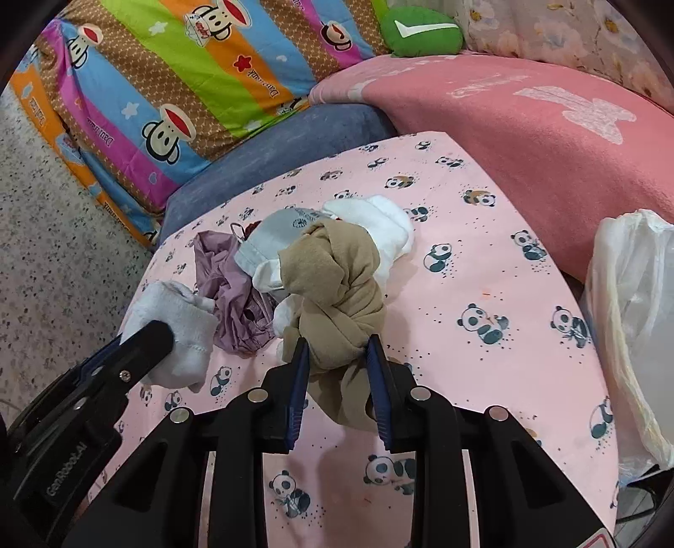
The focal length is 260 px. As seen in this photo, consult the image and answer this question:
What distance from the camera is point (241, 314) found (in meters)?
0.208

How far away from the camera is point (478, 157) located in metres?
0.377

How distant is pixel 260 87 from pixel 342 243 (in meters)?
0.946

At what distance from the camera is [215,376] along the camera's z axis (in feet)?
0.723

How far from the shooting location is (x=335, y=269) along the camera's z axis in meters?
0.102

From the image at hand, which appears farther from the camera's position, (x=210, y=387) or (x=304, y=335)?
(x=210, y=387)

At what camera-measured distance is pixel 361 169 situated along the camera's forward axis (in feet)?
1.123

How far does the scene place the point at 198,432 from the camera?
0.062 meters

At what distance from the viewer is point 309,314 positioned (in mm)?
114

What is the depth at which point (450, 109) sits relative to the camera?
0.360 m

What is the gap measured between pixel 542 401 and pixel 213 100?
1.035m

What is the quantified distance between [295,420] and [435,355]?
11.6cm

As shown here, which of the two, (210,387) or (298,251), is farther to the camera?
(210,387)

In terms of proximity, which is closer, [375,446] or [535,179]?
[375,446]

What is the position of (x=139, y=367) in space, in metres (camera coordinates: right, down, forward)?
(-0.088, 0.037, 0.086)

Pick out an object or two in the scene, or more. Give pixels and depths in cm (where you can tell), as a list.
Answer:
- knotted tan stocking [333, 278]: 10.4 cm
- white plastic bag [631, 303]
- pale sock [177, 329]: 11.2 cm

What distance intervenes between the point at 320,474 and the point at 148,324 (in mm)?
138

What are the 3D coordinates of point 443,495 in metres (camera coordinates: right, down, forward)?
(0.023, 0.046, 0.040)
